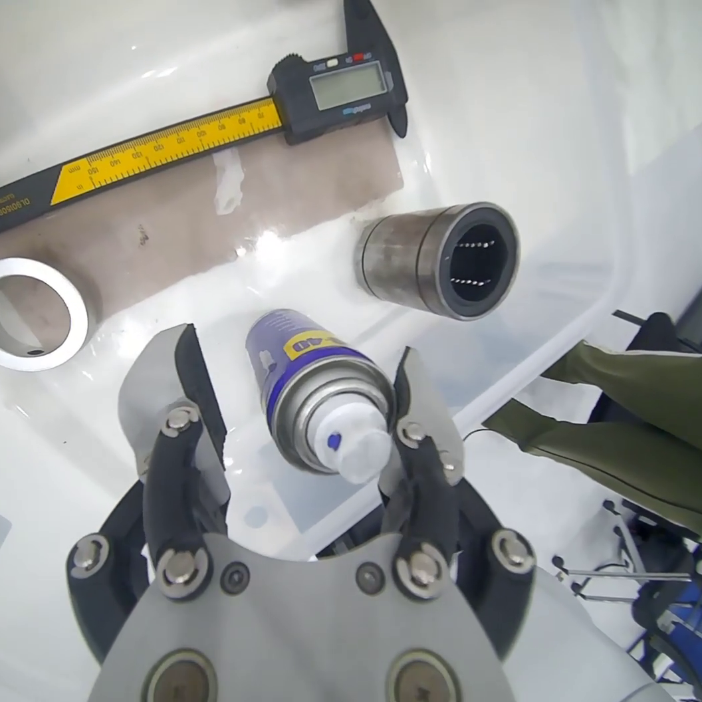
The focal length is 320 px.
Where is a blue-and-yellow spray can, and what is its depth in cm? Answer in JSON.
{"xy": [303, 391], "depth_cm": 10.1}
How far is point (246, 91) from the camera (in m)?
0.151
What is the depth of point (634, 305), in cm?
155.9
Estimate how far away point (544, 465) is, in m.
1.529
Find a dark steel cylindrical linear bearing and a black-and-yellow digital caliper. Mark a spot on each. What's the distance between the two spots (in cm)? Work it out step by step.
Dark steel cylindrical linear bearing: at (417, 260), depth ≈ 14.0 cm
Black-and-yellow digital caliper: at (175, 144), depth ≈ 14.0 cm
Offset across the image ≈ 12.1 cm
Depth offset = 14.0 - 14.0 = 0.0 cm
Total distance = √(offset across the image² + depth offset²) = √(12.1² + 0.0²) = 12.1 cm
